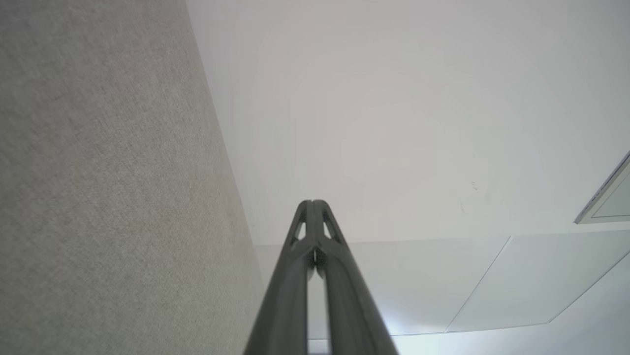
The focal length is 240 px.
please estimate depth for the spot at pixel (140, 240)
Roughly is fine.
About 19 cm from the camera.
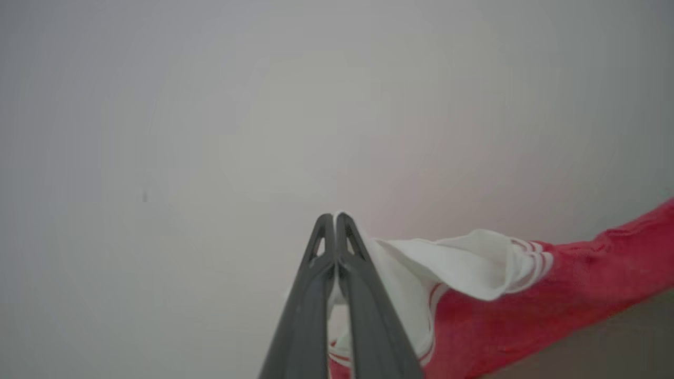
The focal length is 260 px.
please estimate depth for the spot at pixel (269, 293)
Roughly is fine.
About 35 cm from the camera.
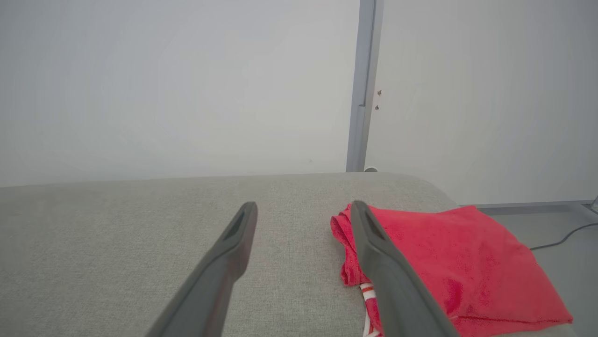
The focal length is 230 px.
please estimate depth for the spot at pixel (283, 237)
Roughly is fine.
About 30 cm from the camera.
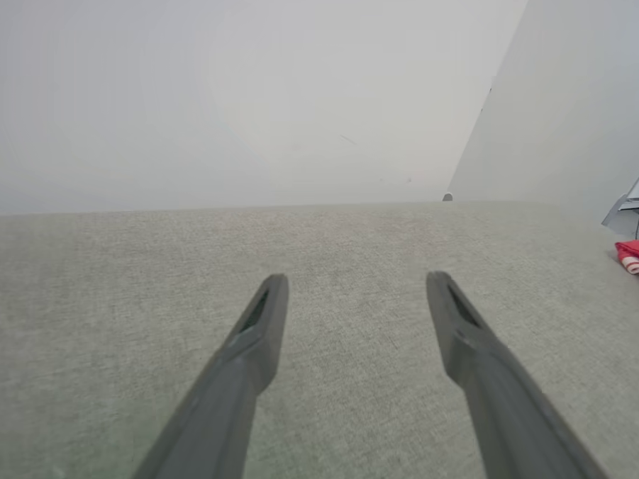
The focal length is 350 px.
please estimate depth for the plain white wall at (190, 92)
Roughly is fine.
About 36 cm from the camera.
